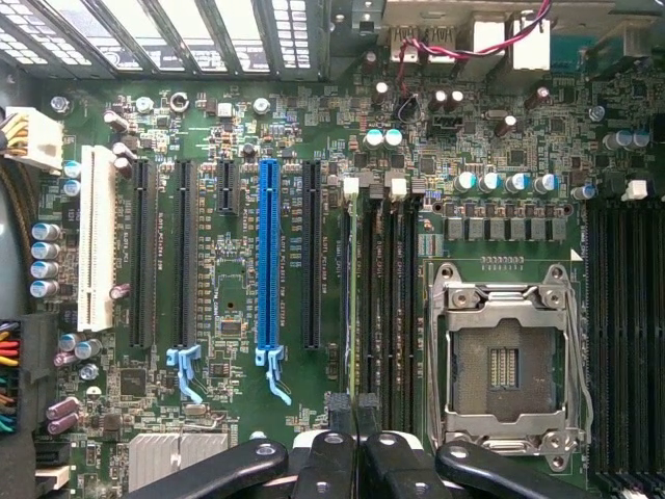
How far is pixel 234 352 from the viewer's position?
20.4 centimetres

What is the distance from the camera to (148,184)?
197 millimetres

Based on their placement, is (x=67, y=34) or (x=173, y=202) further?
(x=173, y=202)

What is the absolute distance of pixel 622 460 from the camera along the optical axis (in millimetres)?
203

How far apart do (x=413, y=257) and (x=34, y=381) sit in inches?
7.29

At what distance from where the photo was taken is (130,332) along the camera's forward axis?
195 mm

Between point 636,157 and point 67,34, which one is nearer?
point 67,34

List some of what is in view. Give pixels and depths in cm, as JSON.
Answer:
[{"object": "processor socket", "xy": [504, 358], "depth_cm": 20.4}]

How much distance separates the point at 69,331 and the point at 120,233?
54 millimetres

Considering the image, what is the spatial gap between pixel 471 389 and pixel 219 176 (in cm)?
16.3

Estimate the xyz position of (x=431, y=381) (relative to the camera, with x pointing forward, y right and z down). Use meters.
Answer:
(0.203, 0.050, 0.063)

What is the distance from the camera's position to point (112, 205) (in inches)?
7.87

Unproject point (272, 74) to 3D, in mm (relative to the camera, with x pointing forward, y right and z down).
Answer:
(202, -29, -89)

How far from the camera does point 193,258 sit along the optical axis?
203 millimetres

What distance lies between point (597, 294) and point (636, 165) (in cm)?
7.1

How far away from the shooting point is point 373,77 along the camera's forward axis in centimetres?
20.9

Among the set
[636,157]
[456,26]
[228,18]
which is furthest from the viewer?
[636,157]

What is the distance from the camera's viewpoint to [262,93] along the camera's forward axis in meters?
0.208
